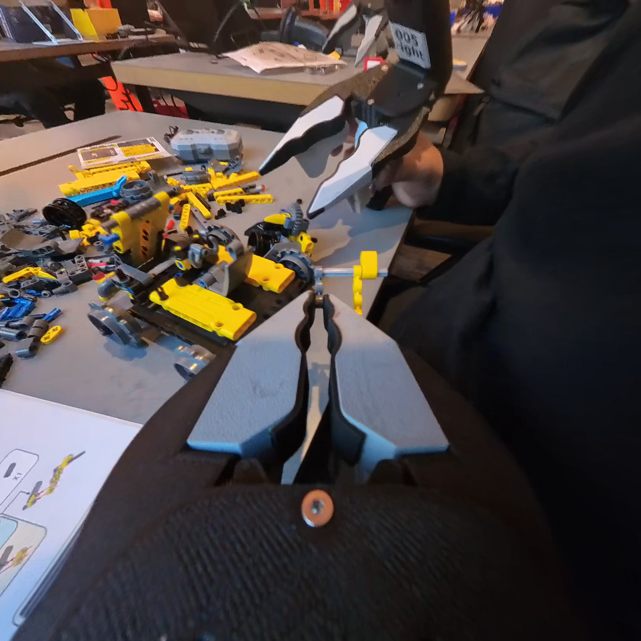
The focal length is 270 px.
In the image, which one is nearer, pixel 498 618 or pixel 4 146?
pixel 498 618

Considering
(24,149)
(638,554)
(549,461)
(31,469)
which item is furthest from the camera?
(24,149)

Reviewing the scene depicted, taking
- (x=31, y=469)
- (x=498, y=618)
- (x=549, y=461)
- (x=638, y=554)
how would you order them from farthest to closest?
(x=31, y=469), (x=549, y=461), (x=638, y=554), (x=498, y=618)

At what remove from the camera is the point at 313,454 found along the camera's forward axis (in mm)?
158

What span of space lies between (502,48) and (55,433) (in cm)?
130.9

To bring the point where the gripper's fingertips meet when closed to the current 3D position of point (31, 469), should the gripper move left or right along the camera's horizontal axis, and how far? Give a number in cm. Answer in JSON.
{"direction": "left", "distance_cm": 15.7}

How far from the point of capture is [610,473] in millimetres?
103

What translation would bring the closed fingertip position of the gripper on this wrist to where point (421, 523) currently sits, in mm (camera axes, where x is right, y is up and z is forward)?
(18, -51, -104)

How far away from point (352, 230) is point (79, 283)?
0.899ft

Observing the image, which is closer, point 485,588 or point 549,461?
point 485,588

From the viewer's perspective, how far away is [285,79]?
0.49 meters

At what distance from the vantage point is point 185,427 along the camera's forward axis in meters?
0.07

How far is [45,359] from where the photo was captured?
193 millimetres

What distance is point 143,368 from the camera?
0.623ft

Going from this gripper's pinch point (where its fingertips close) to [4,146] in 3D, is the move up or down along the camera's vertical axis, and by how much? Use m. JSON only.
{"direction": "up", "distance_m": 0.295}

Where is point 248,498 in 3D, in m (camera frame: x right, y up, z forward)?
(-0.014, -0.034, 0.051)

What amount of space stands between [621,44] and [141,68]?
0.80m

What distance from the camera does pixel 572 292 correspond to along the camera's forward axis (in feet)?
0.43

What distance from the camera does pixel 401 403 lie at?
0.07 m

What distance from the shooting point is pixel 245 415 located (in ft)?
0.23

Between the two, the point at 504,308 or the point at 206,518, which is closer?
the point at 206,518

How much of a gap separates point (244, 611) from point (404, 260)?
4.529 ft

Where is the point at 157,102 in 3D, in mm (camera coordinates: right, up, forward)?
(-1328, 1773, 2185)

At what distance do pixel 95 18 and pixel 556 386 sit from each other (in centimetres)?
263.4

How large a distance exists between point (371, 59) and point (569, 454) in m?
0.70

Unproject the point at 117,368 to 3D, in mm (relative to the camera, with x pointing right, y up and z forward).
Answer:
(-143, -34, 190)

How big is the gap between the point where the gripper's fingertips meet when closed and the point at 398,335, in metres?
0.10
